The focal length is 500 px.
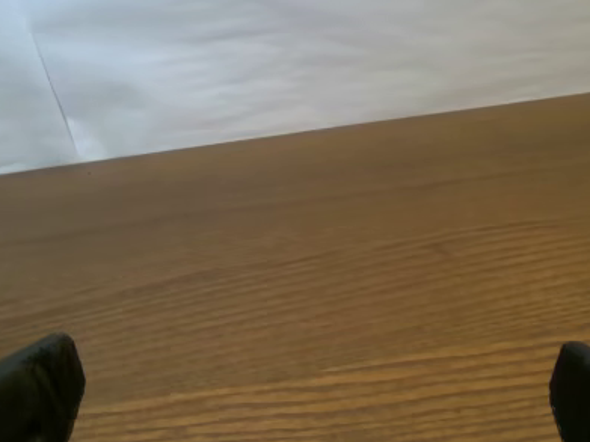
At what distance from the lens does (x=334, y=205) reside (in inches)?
18.94

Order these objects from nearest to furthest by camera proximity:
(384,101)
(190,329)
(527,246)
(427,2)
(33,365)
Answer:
1. (33,365)
2. (190,329)
3. (527,246)
4. (427,2)
5. (384,101)

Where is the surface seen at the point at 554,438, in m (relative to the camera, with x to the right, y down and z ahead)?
(0.139, 0.116, 0.259)

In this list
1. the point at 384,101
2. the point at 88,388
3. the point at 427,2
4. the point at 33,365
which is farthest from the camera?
the point at 384,101

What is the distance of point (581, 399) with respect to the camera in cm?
8.5

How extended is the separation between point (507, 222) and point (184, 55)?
1.300 ft

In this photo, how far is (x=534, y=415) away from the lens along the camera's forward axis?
0.272m

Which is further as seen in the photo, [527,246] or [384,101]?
[384,101]

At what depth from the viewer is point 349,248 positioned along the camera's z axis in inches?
16.62

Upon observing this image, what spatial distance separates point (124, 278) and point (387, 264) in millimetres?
219

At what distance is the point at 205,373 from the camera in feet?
1.068

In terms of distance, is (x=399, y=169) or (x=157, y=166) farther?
(x=157, y=166)

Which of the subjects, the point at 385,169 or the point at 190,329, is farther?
the point at 385,169

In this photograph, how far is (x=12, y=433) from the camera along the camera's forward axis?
0.080 m

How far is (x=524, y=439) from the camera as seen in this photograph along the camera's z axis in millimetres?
261

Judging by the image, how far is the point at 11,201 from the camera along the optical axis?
22.24 inches

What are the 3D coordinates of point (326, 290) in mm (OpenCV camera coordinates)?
(25, 53, 379)

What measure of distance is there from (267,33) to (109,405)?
0.425 meters

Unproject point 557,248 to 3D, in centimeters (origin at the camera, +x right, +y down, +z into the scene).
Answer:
(21.1, 2.2, 38.8)

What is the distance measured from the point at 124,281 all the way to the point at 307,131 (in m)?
0.317

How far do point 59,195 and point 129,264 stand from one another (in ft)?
0.616

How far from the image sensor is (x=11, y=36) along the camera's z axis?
54.6 cm

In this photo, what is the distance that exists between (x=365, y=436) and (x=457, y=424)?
2.04 inches
